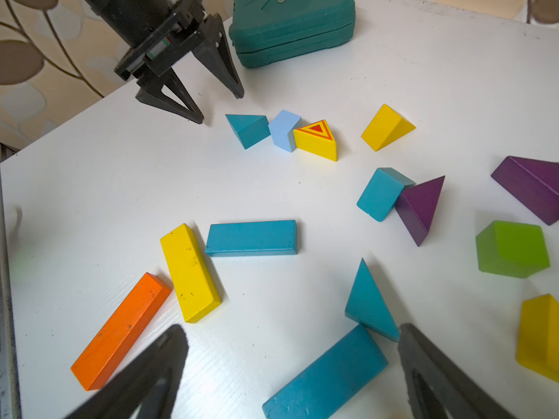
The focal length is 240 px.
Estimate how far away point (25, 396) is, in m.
0.207
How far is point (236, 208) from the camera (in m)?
0.265
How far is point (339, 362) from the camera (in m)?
0.170
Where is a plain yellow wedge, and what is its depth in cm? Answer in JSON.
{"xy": [387, 127], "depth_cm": 25.9}
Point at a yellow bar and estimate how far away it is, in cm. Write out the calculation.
Position in the image: (190, 272)
Edge pixels: (170, 232), (204, 316)
Size in the image = √((204 − 170)² + (316 − 232)²) = 91 px
Physical size ≈ 9.2 cm
Distance from the camera = focal length × physical size ÷ size in the image = 240 × 9.2 ÷ 91 = 24.3 cm
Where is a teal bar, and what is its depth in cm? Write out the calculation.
Position in the image: (252, 237)
Edge pixels: (207, 239), (296, 237)
Size in the image = √((296 − 207)² + (239 − 237)²) = 89 px
Physical size ≈ 9.1 cm
Distance from the camera = focal length × physical size ÷ size in the image = 240 × 9.1 ÷ 89 = 24.5 cm
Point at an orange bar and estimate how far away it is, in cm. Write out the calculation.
Position in the image: (121, 330)
Edge pixels: (106, 322), (134, 343)
Size in the image = √((134 − 106)² + (343 − 322)²) = 35 px
Physical size ≈ 3.3 cm
Distance from the camera = focal length × physical size ÷ size in the image = 240 × 3.3 ÷ 35 = 22.6 cm
